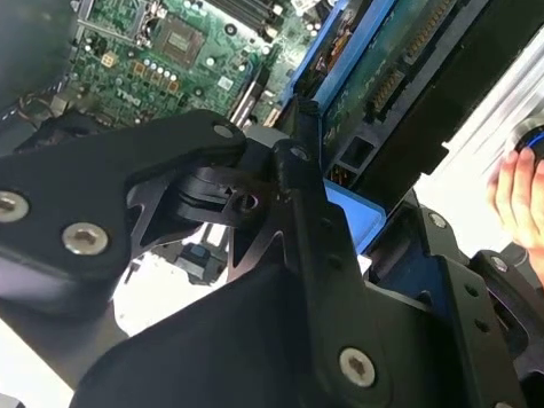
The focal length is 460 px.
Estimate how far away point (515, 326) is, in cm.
10.6
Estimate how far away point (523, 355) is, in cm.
10.0
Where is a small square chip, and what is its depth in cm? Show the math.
Position in the image: (180, 42)
Endpoints: (159, 30), (197, 53)
Apparent span = √((197 - 159)² + (53 - 30)²) = 44 px
Actual span ≈ 4.2 cm
Distance = focal length · actual span / apparent span = 460 · 4.2 / 44 = 43.9 cm
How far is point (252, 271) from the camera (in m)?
0.082
